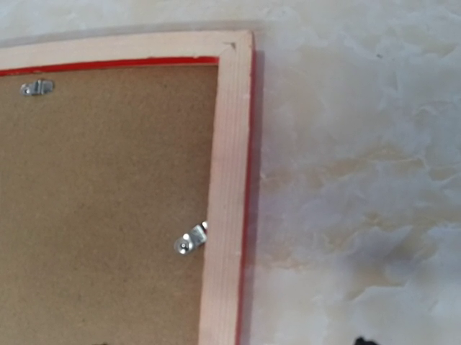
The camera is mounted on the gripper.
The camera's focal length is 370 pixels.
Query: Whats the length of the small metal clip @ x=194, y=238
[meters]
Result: 0.017 m
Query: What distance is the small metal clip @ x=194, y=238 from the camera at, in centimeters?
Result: 16.6 cm
